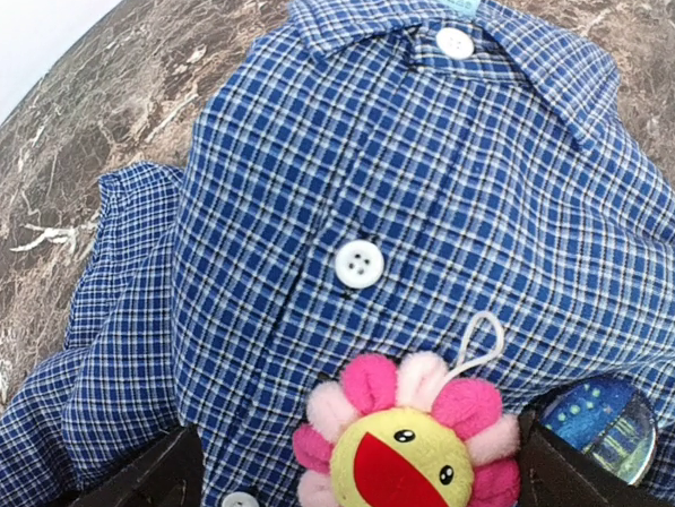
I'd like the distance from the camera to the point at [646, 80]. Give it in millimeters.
Looks like 157 mm.

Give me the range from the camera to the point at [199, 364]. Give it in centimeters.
Depth: 10.9 cm.

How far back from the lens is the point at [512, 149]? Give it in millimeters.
104 mm.

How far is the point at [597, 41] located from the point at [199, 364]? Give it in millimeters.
Looks like 260 mm.

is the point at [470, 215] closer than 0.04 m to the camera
No.

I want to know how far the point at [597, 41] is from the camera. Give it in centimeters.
Looks like 17.0 cm.

